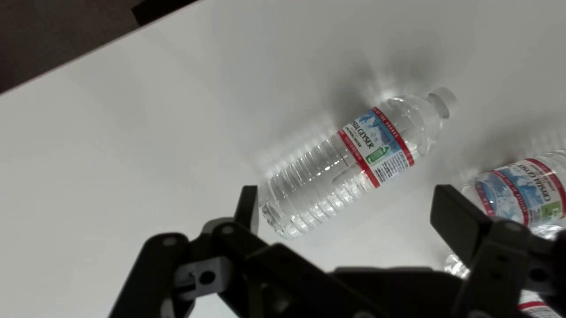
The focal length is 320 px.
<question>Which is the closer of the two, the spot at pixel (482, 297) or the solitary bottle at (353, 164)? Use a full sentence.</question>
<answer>Weighing the spot at pixel (482, 297) against the solitary bottle at (353, 164) for camera distance, the nearer is the spot at pixel (482, 297).</answer>
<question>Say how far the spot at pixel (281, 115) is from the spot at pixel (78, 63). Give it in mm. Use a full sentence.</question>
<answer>The 3D distance between the spot at pixel (281, 115) and the spot at pixel (78, 63) comes to 203 mm.</answer>
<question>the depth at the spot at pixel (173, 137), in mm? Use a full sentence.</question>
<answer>The camera depth at the spot at pixel (173, 137) is 336 mm.</answer>
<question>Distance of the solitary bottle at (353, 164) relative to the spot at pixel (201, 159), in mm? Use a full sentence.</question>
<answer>The distance separating the spot at pixel (201, 159) and the solitary bottle at (353, 164) is roughly 161 mm.</answer>
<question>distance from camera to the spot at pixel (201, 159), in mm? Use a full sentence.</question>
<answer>In this image, the depth of the spot at pixel (201, 159) is roughly 344 mm.</answer>
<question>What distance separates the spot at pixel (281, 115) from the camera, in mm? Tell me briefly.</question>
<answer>The spot at pixel (281, 115) sits 330 mm from the camera.</answer>
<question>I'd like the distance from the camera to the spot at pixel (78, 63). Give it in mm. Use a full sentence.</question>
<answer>The spot at pixel (78, 63) appears at a camera distance of 314 mm.</answer>
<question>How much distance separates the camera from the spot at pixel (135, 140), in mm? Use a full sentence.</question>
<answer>In camera coordinates, the spot at pixel (135, 140) has a depth of 337 mm.</answer>
